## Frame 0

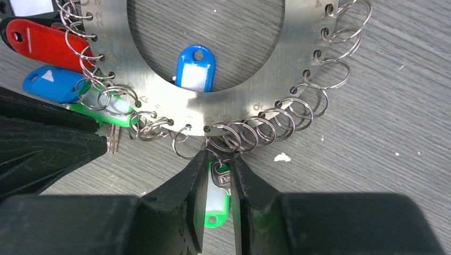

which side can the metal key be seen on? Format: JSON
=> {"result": "left"}
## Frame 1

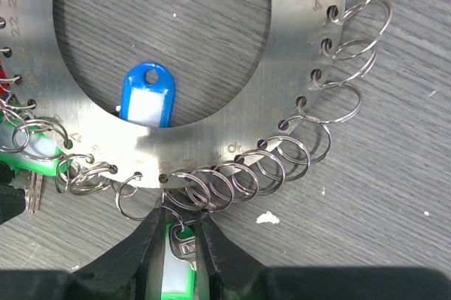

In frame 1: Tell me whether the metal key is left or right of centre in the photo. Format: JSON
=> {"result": "left"}
